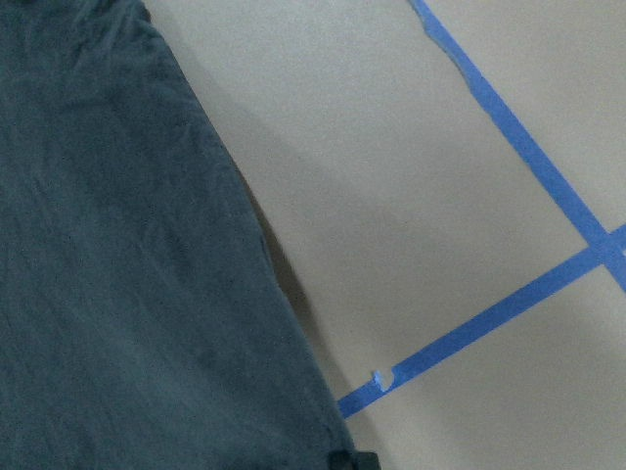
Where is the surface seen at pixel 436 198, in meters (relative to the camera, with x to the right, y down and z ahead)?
(0.064, -0.018, 0.235)

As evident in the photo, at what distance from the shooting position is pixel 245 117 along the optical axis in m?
0.266

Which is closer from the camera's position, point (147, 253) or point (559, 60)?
point (559, 60)

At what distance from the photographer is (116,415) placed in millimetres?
268

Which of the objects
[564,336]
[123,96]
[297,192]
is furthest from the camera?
[123,96]

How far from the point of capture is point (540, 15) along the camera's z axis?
0.229 m

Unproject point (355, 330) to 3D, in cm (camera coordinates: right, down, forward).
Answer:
(2.2, 5.1, 24.0)

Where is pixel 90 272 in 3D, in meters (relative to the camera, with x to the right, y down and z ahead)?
(-0.138, 0.024, 0.278)

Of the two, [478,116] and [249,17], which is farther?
[249,17]

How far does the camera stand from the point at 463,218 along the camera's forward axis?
231 mm

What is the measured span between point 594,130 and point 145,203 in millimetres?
245

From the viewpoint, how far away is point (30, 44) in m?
0.303

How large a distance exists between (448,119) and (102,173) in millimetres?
205

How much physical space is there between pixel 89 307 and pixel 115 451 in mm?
87

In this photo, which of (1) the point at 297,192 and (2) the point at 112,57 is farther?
(2) the point at 112,57

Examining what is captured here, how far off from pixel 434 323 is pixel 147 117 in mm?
203

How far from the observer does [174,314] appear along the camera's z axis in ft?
0.872

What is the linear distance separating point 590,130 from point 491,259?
0.078 m

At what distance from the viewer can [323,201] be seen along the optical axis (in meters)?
0.250

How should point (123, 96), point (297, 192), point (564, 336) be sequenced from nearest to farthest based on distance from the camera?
point (564, 336) < point (297, 192) < point (123, 96)

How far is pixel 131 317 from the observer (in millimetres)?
272

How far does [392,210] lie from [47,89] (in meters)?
0.236

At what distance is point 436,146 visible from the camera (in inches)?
9.33
